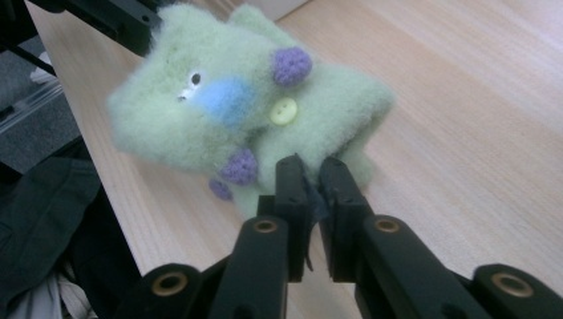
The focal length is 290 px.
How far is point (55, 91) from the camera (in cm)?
112.3
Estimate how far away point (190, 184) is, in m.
0.151
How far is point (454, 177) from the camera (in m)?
0.127
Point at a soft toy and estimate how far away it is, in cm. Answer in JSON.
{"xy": [231, 103], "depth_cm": 10.7}
